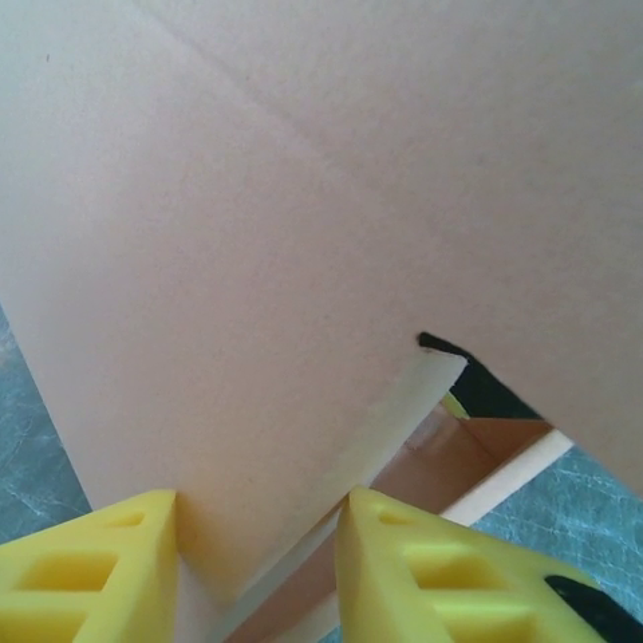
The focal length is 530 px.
Gripper needs to face the paper box @ <272, 201>. What's the shift across and up/down (m)? Number only. Positive means left and down. (-0.002, -0.056)
